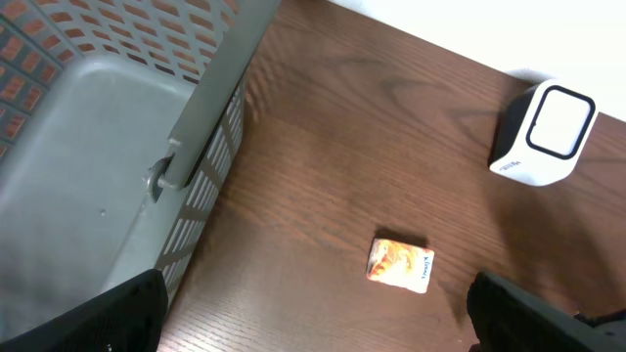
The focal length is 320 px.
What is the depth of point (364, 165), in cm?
44.6
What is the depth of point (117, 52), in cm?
39.2
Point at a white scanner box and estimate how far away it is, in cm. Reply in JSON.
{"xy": [546, 123], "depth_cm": 40.3}
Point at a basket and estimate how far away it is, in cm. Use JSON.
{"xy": [122, 68], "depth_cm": 40.8}
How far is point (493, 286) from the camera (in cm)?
8.4
